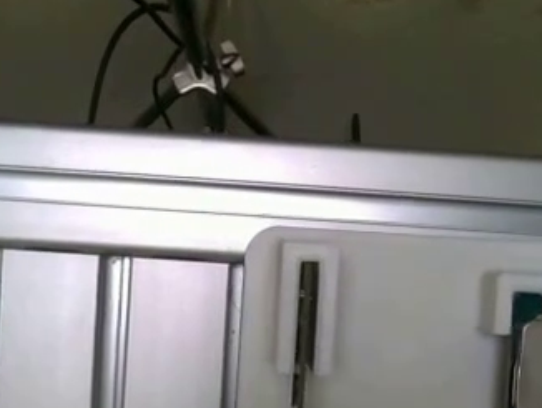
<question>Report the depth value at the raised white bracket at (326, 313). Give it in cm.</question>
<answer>17.6</answer>
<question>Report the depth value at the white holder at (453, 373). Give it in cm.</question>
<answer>19.0</answer>
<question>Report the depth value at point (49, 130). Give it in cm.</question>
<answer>20.1</answer>
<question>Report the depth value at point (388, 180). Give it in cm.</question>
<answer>20.4</answer>
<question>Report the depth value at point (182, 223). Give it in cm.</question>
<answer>19.9</answer>
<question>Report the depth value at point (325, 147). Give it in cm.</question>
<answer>20.5</answer>
